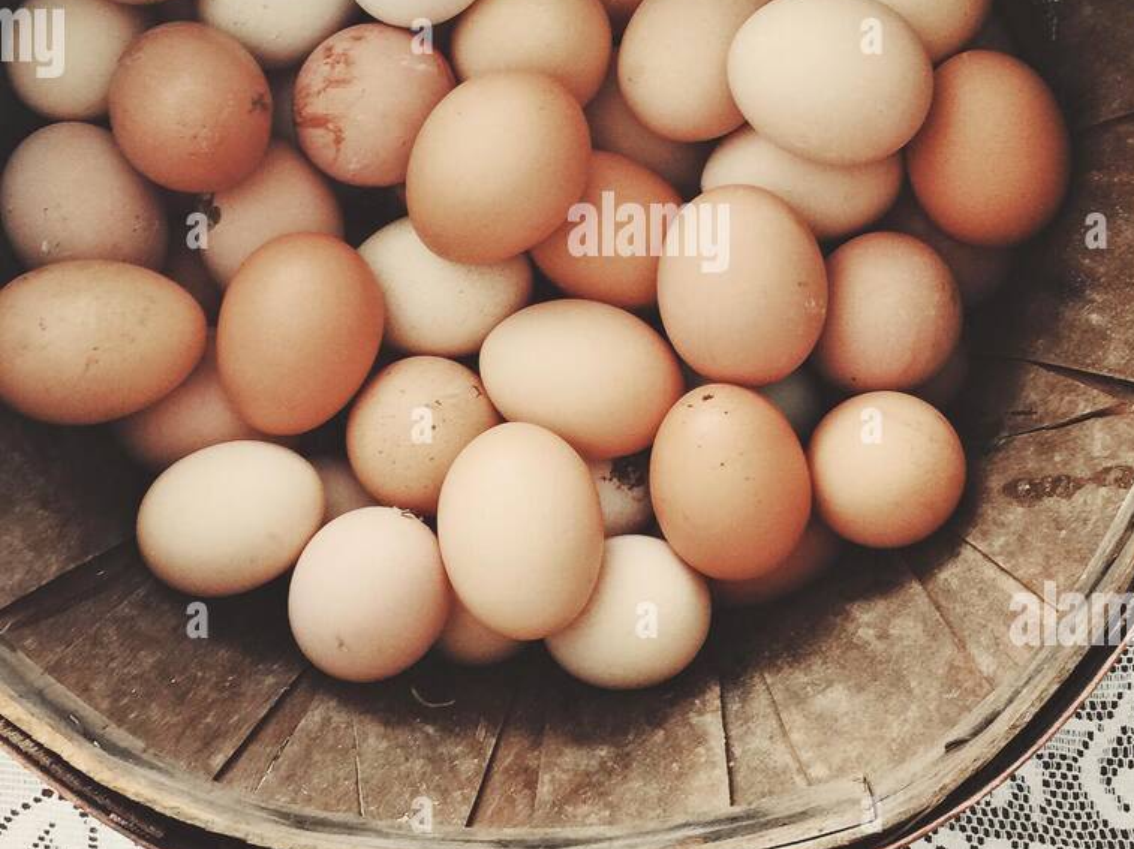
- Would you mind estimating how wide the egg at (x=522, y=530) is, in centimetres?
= 4.2
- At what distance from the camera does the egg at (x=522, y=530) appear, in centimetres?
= 48.2
